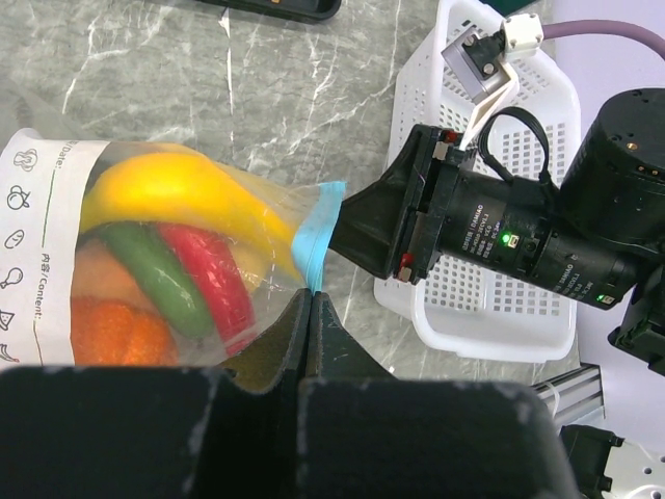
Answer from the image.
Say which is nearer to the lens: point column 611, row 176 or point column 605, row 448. point column 611, row 176
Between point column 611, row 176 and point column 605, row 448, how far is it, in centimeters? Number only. 39.4
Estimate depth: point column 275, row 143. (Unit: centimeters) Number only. 38.8
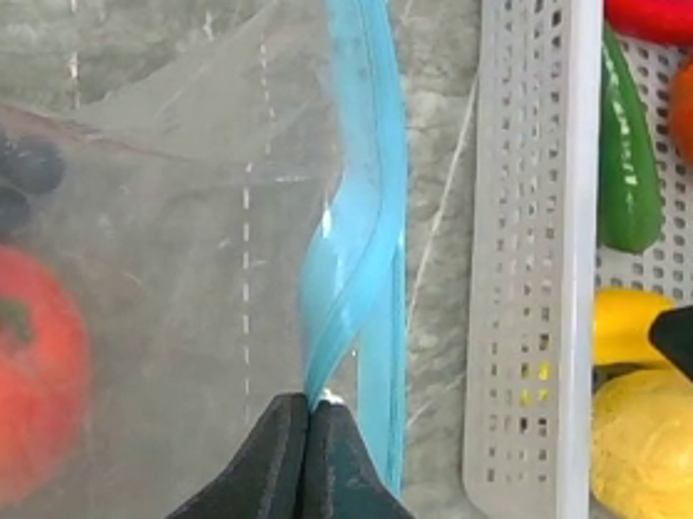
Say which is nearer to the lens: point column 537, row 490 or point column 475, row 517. point column 537, row 490
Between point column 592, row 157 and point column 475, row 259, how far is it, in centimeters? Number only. 10.3
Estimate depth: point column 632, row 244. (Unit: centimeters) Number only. 46.5
